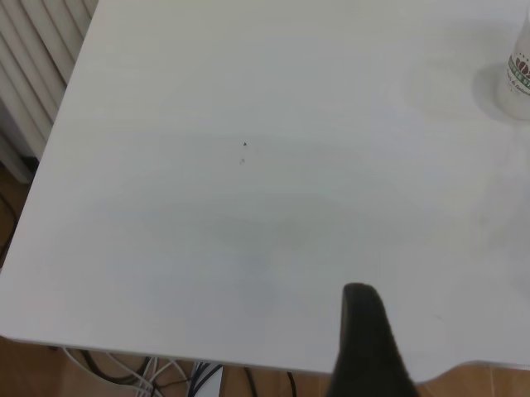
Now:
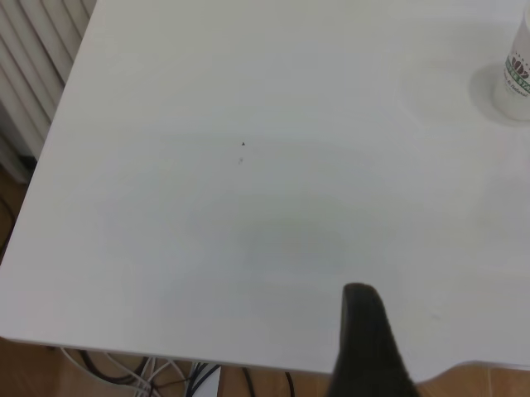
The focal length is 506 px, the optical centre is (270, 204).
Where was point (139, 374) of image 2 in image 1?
[141, 374]
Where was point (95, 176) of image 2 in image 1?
[96, 176]
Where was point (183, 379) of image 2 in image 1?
[185, 379]
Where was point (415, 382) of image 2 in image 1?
[416, 382]
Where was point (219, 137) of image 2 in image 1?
[220, 137]
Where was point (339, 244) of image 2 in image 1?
[341, 244]
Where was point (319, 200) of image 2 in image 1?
[320, 200]
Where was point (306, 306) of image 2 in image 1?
[307, 306]
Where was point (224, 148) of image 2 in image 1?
[224, 148]
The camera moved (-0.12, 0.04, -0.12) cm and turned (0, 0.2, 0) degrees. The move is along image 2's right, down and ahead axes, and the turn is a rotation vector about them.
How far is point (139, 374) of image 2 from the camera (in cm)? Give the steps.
Same point in image 1: (141, 374)
Lens distortion: small
Corrected for the turn = (141, 374) rotated by (0, -0.2, 0) degrees = (139, 374)
Disparity in x = 139 - 139 = 0 px, too small to triangulate
Depth by eye ≈ 115.7 cm
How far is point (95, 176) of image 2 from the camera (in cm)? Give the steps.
Same point in image 1: (96, 176)
Lens distortion: small
Corrected for the turn = (96, 176) rotated by (0, -0.2, 0) degrees = (94, 176)
Disparity in x = 94 - 95 = -1 px, too small to triangulate
Depth by eye ≈ 52.7 cm
